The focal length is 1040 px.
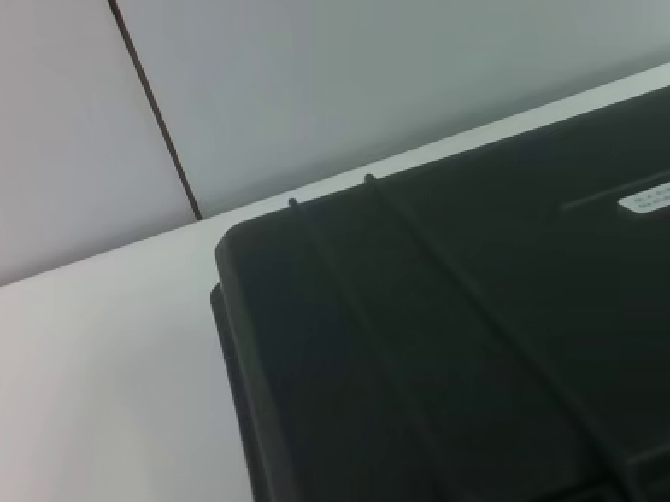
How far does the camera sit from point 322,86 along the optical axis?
1.606 ft

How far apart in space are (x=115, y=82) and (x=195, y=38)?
3.9 centimetres

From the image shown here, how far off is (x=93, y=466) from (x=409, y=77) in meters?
0.229

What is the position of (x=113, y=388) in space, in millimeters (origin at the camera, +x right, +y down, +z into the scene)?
(-95, 59, 461)

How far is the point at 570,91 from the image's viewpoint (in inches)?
21.87

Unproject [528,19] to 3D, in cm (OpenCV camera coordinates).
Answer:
(9.4, -11.3, 50.3)

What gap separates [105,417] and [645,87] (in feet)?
1.038

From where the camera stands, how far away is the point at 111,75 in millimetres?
443

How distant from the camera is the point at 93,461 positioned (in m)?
0.446

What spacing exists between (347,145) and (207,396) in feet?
0.498

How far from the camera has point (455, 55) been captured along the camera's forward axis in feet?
1.655

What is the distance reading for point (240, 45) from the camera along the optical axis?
0.453 metres

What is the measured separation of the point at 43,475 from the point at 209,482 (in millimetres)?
71

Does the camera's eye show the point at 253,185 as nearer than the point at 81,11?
No

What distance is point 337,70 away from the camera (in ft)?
1.592

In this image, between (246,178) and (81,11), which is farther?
(246,178)

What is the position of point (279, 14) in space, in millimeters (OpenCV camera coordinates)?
(-24, -101, 447)

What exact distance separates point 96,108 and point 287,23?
0.293 feet

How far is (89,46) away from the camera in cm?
42.7

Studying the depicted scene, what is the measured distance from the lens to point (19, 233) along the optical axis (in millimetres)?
496
